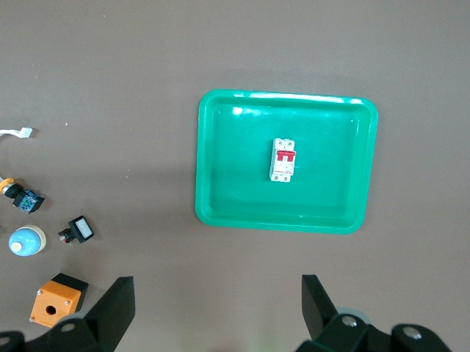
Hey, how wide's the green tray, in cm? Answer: 33.2 cm.
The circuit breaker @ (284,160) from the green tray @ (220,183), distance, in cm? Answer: 14.5 cm.
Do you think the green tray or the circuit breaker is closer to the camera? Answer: The circuit breaker.
